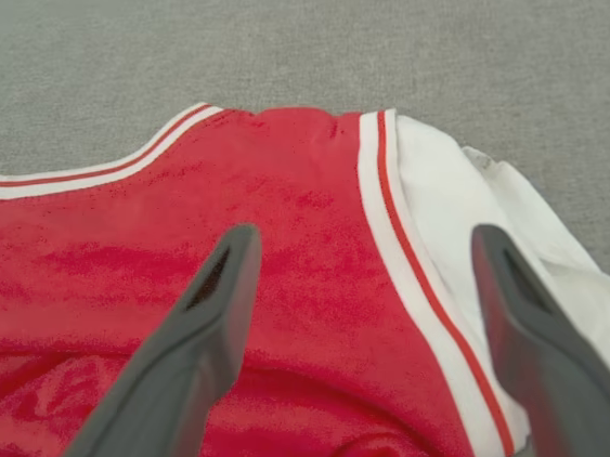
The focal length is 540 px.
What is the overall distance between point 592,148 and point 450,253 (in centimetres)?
8.3

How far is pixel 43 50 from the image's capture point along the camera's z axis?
363mm

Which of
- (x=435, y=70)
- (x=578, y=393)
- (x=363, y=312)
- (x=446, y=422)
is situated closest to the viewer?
(x=578, y=393)

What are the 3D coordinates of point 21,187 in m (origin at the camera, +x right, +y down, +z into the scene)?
(-0.142, -0.021, 0.279)

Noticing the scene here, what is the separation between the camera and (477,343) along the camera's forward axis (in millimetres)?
171

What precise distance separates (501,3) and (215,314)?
0.862ft

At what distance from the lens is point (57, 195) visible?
0.27 m

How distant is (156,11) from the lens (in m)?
0.36

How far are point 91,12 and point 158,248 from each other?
23.7 centimetres

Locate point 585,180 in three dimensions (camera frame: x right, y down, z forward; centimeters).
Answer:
(11.4, -2.0, 20.4)

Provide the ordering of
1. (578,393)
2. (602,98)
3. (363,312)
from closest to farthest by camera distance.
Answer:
(578,393) → (363,312) → (602,98)

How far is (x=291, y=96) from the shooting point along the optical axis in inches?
10.66

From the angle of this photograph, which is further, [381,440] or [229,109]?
[229,109]

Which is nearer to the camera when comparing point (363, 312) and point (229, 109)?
point (363, 312)

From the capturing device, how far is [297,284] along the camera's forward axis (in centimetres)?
20.3

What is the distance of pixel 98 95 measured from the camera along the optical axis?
31.5 centimetres

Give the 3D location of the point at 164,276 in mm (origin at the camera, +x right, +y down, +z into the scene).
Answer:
(-57, 19, 222)

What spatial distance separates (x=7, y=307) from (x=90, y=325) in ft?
0.14

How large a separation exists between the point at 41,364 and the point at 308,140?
13.9 centimetres

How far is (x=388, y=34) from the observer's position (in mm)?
281

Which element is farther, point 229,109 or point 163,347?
point 229,109

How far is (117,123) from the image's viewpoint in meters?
0.29
